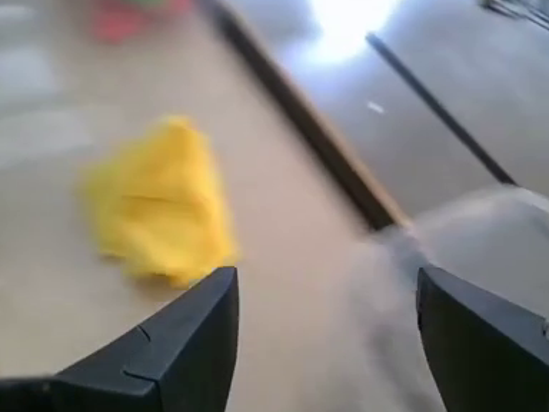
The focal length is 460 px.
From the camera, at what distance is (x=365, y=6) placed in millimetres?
2419

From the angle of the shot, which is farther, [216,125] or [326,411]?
[216,125]

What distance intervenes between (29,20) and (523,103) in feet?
7.480

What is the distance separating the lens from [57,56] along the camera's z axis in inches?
19.16

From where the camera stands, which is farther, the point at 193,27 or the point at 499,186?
the point at 499,186

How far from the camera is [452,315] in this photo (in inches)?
3.38

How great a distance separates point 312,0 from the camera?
234.8 centimetres

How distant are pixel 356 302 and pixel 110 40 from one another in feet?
1.238

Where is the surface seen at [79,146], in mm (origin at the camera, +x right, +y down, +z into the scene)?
(-176, -54, 429)

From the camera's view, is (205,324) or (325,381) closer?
(205,324)

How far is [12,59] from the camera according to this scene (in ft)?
1.546

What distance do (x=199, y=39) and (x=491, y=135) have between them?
181.1 centimetres

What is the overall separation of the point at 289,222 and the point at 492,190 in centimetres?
163.7

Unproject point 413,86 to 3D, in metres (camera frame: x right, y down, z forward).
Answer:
(0.635, -0.543, 2.107)

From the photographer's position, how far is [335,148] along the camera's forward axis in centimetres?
48.4

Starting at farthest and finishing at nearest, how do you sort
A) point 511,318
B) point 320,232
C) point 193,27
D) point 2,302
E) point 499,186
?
point 499,186, point 193,27, point 320,232, point 2,302, point 511,318

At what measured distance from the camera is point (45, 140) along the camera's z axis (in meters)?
0.424

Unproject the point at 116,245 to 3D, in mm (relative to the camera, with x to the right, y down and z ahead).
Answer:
(-119, 30, 357)

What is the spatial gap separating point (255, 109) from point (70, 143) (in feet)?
0.617

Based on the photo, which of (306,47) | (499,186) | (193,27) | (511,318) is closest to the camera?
(511,318)

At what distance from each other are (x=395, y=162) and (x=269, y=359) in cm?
154.4

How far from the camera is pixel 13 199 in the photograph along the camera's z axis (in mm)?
385

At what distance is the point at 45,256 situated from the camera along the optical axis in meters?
0.363
